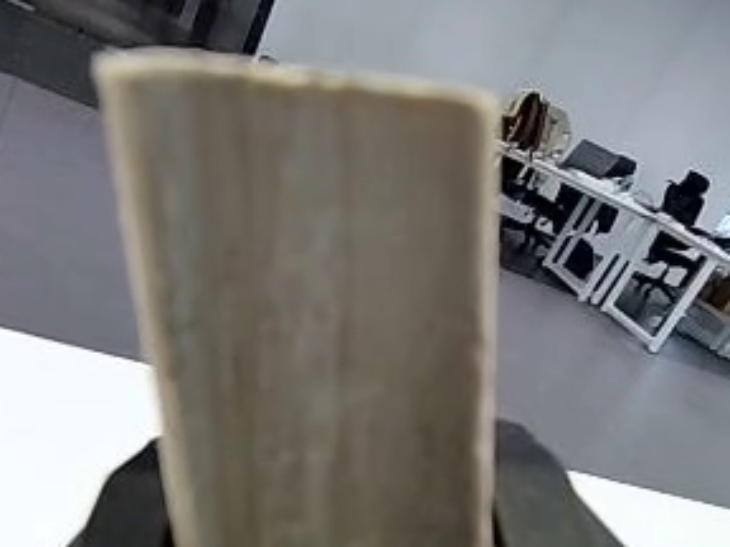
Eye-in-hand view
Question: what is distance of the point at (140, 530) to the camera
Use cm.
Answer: approx. 6.3 cm

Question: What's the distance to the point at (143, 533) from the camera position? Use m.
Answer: approx. 0.063 m

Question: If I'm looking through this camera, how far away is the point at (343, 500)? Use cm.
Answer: approx. 5.7 cm

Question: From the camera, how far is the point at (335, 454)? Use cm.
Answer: approx. 5.7 cm

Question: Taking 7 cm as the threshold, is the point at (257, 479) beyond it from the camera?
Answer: no

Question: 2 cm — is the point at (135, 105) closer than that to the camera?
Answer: no

